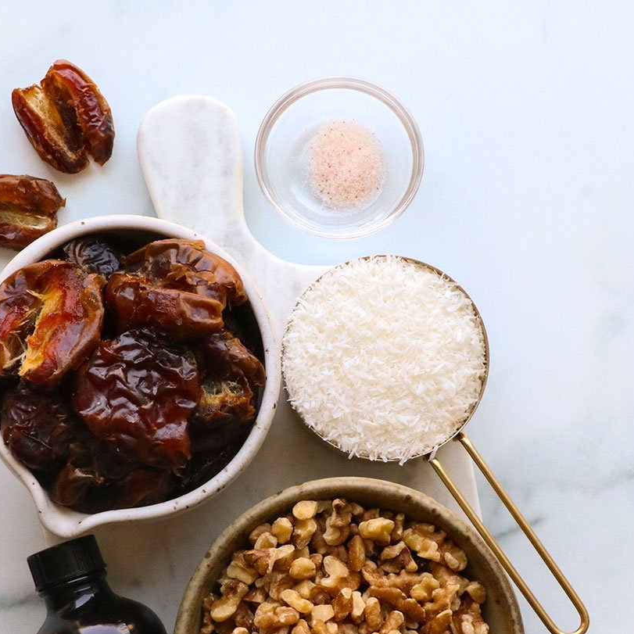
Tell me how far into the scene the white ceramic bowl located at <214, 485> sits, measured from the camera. 45.7 cm
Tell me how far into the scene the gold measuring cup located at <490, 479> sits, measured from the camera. 48.7 cm
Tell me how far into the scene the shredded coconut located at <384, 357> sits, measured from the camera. 48.0 cm
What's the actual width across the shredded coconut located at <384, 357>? 6.8 cm
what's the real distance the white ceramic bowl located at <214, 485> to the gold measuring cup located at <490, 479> 9.8 cm
